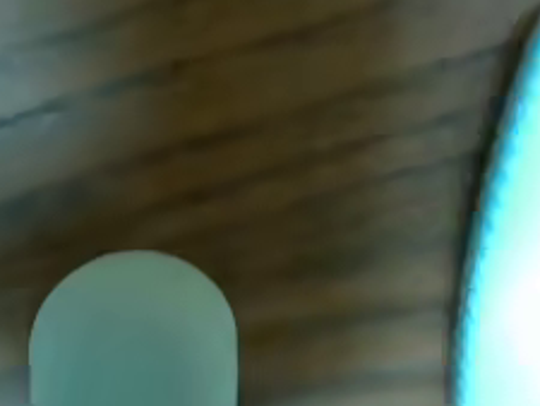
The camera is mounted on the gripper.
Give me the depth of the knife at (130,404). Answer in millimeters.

approximately 85 mm

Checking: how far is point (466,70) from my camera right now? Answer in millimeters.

approximately 96 mm

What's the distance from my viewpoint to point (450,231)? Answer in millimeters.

approximately 102 mm

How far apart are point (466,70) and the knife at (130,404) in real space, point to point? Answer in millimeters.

approximately 54 mm

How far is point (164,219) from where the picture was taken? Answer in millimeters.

approximately 96 mm

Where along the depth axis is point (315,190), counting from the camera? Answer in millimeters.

approximately 98 mm

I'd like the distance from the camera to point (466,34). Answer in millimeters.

approximately 95 mm

